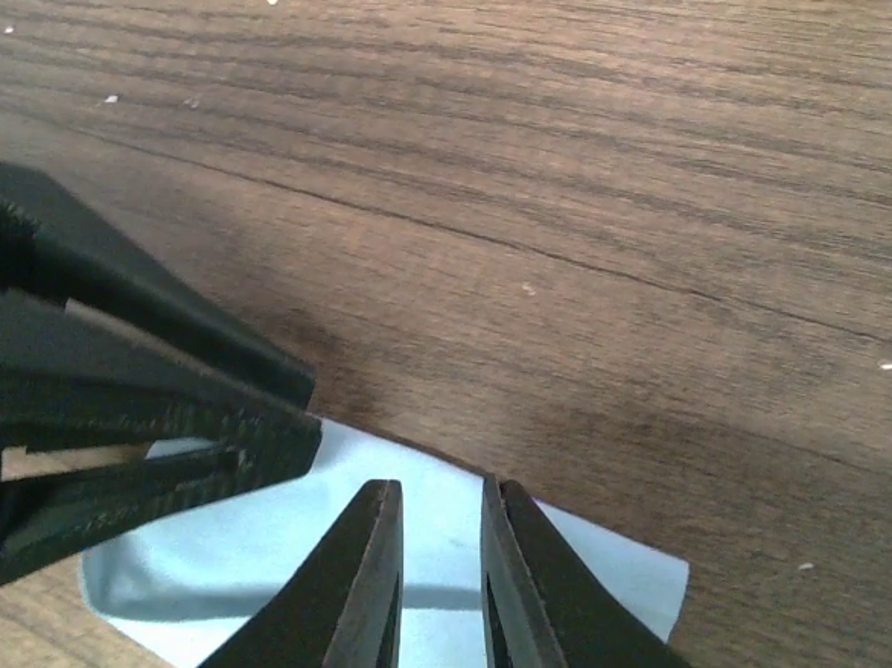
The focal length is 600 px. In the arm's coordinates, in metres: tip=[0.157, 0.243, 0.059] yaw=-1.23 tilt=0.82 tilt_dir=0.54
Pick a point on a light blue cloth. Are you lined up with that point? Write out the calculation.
Light blue cloth: pixel (181, 580)
Where the gripper would land if lowered straight down: (482, 521)
Offset right in the image ≈ -0.075 m
Offset up in the image ≈ -0.014 m
Image right, in the arm's axes = (cos(yaw), sin(yaw)) = (cos(-1.23), sin(-1.23)) = (0.334, -0.942)
Image up, in the arm's axes = (-sin(yaw), cos(yaw)) = (0.942, 0.334)
Move = offset right * image right + offset up * image up = -0.075 * (0.334, -0.942) + (-0.014) * (0.942, 0.334) = (-0.038, 0.066) m
Target = tip + move = (0.157, 0.243) + (-0.038, 0.066) = (0.119, 0.309) m
Distance to move = sqrt((-0.038)^2 + 0.066^2) = 0.076 m
Lined up (within 0.02 m)? 0.076 >= 0.02, so no
